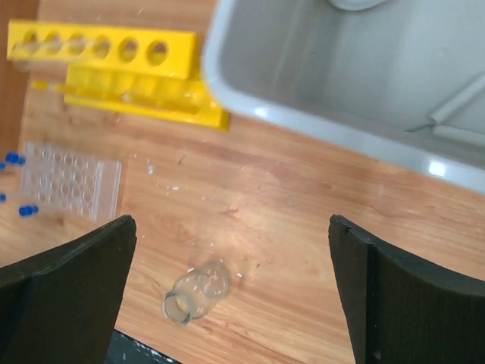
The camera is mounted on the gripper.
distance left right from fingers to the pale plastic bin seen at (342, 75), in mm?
101 mm right.
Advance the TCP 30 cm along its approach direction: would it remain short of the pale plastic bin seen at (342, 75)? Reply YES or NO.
NO.
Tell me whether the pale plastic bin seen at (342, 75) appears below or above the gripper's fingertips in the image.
Above.
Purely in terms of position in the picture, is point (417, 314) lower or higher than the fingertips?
Lower.
